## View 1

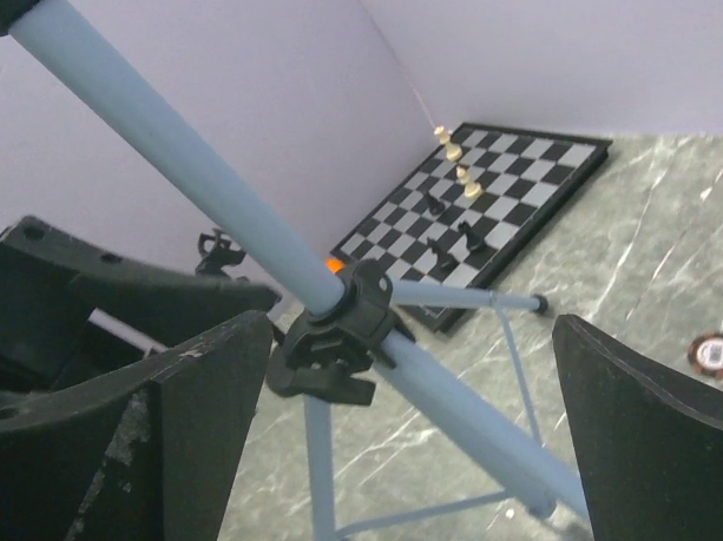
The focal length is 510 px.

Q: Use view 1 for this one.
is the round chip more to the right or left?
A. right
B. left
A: A.
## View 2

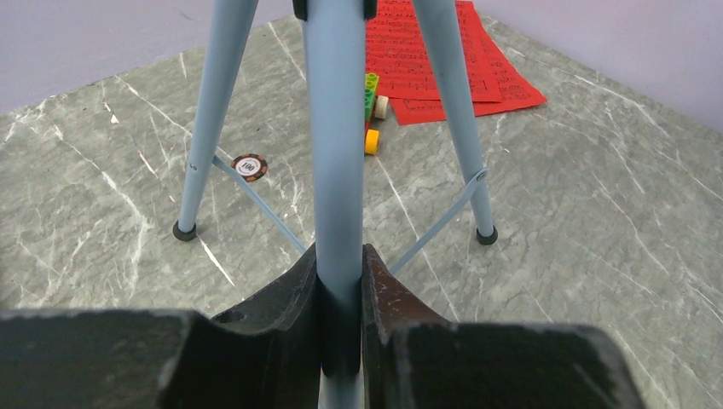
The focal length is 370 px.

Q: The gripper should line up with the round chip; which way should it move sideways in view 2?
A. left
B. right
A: A.
